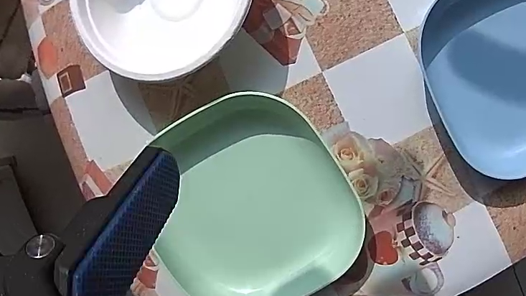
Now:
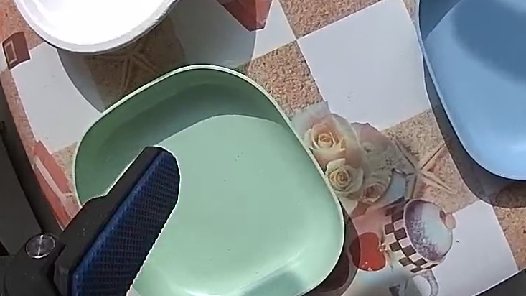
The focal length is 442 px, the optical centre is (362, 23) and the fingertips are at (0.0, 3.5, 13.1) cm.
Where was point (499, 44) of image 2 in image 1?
[487, 72]
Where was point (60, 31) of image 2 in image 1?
[123, 63]
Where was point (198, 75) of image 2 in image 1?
[241, 101]
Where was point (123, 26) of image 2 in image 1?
[178, 61]
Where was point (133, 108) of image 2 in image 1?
[184, 130]
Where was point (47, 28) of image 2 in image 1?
[112, 60]
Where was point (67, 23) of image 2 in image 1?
[127, 57]
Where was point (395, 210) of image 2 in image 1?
[405, 211]
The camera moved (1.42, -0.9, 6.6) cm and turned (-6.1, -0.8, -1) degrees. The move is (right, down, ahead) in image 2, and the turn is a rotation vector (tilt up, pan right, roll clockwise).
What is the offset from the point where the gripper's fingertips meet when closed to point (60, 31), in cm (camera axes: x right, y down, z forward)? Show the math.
Same point in image 1: (123, 63)
Lens distortion: too large to triangulate
Estimated depth ≈ 22.8 cm
Right of the camera ≈ -18.8 cm
Down from the camera ≈ 0.5 cm
Offset = (right, down, depth) − fingertips = (-18.8, 0.5, 22.8) − (0.0, 3.5, 13.1) = (-18.8, -3.0, 9.7) cm
Between the fingers? no
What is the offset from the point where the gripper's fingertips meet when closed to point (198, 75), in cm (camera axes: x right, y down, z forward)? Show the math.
Same point in image 1: (241, 101)
Lens distortion: too large to triangulate
Estimated depth ≈ 24.8 cm
Right of the camera ≈ -9.7 cm
Down from the camera ≈ 3.1 cm
Offset = (right, down, depth) − fingertips = (-9.7, 3.1, 24.8) − (0.0, 3.5, 13.1) = (-9.7, -0.4, 11.7) cm
Between the fingers? no
